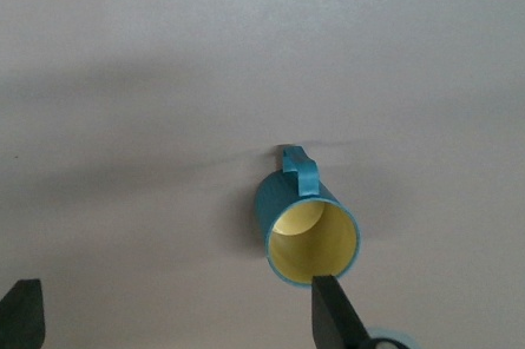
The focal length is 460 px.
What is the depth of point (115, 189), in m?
0.472
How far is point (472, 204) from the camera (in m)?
0.483
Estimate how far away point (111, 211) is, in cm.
47.7
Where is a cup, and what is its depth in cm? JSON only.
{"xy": [308, 231], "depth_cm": 47.5}
